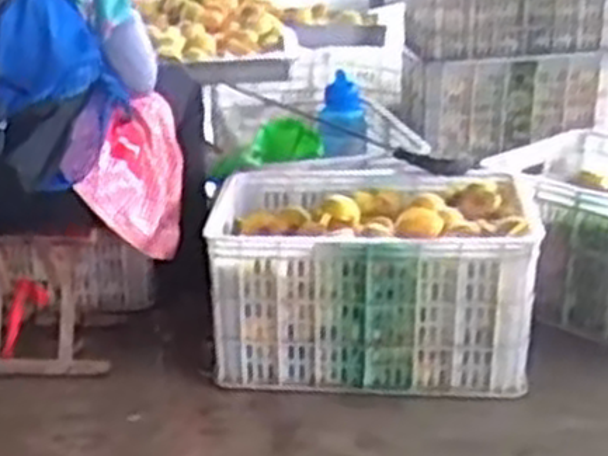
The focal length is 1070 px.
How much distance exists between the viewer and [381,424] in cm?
175.9

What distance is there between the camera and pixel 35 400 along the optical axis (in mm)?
1948

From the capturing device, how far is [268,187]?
188.9 centimetres

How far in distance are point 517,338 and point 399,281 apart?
211 millimetres

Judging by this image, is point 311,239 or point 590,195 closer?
point 311,239

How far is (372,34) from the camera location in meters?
2.52

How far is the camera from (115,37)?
1678 mm

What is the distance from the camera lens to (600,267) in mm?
1790

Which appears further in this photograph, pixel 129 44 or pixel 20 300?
pixel 20 300

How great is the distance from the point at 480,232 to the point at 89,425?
0.81 m

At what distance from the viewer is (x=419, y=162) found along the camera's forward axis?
77.58 inches

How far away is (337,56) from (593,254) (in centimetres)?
94.6

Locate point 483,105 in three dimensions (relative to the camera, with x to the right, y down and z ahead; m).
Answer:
(0.451, -0.308, 2.879)

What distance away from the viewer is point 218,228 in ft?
5.84

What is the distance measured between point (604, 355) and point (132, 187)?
2.619ft

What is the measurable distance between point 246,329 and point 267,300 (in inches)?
2.37

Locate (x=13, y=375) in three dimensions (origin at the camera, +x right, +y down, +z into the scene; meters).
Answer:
(-0.536, 0.271, 1.925)

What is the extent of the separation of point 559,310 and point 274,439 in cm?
50.5

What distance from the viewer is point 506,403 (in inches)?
69.21

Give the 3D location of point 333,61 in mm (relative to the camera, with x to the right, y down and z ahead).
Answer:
(62, -380, 2532)
